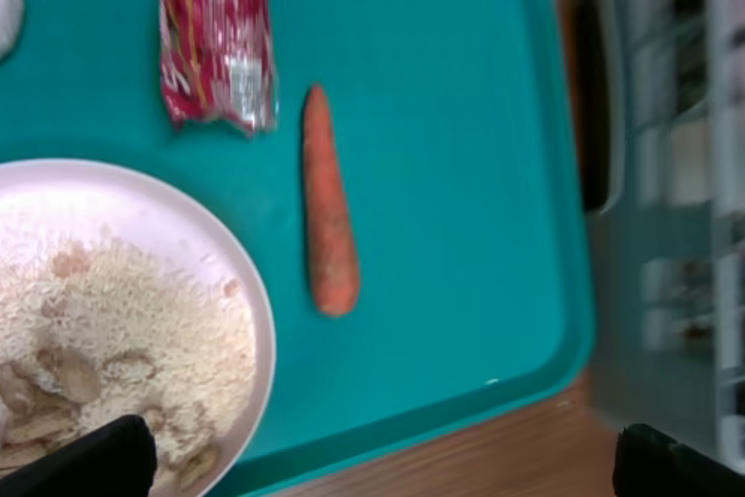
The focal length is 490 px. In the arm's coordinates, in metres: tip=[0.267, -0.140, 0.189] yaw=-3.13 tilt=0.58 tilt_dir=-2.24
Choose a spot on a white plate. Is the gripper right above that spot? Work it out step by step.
White plate: at (153, 216)
Where the gripper would land: (254, 326)
Gap right in the picture ≈ -0.050 m
Gap up in the picture ≈ 0.058 m
Picture right, in the arm's axes = (cos(yaw), sin(yaw)) = (cos(-3.13), sin(-3.13)) = (-1.000, -0.012)
Picture up, in the arm's axes = (-sin(yaw), cos(yaw)) = (0.012, -1.000)
Move = gap right · picture right + gap up · picture up = -0.050 · (-1.000, -0.012) + 0.058 · (0.012, -1.000) = (0.051, -0.057) m
Goal = tip + move = (0.267, -0.140) + (0.051, -0.057) = (0.318, -0.197) m
Distance to move = √(0.051² + (-0.057)²) = 0.076 m
Lined up (within 0.02 m)? 0.076 ≥ 0.02, so no
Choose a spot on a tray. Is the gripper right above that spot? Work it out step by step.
Tray: at (463, 339)
Where the gripper would land: (254, 326)
Gap right in the picture ≈ 0.139 m
Gap up in the picture ≈ -0.017 m
Picture right, in the arm's axes = (cos(yaw), sin(yaw)) = (cos(-3.13), sin(-3.13)) = (-1.000, -0.012)
Picture up, in the arm's axes = (-sin(yaw), cos(yaw)) = (0.012, -1.000)
Move = gap right · picture right + gap up · picture up = 0.139 · (-1.000, -0.012) + (-0.017) · (0.012, -1.000) = (-0.139, 0.015) m
Goal = tip + move = (0.267, -0.140) + (-0.139, 0.015) = (0.128, -0.125) m
Distance to move = √((-0.139)² + 0.015²) = 0.140 m
Lined up (within 0.02 m)? 0.140 ≥ 0.02, so no
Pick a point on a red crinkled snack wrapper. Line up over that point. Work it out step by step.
Red crinkled snack wrapper: at (220, 75)
Where the gripper would land: (254, 326)
Gap right in the picture ≈ -0.017 m
Gap up in the picture ≈ 0.133 m
Picture right, in the arm's axes = (cos(yaw), sin(yaw)) = (cos(-3.13), sin(-3.13)) = (-1.000, -0.012)
Picture up, in the arm's axes = (-sin(yaw), cos(yaw)) = (0.012, -1.000)
Move = gap right · picture right + gap up · picture up = -0.017 · (-1.000, -0.012) + 0.133 · (0.012, -1.000) = (0.019, -0.133) m
Goal = tip + move = (0.267, -0.140) + (0.019, -0.133) = (0.286, -0.273) m
Distance to move = √(0.019² + (-0.133)²) = 0.134 m
Lined up already (within 0.02 m)? 0.134 ≥ 0.02, so no
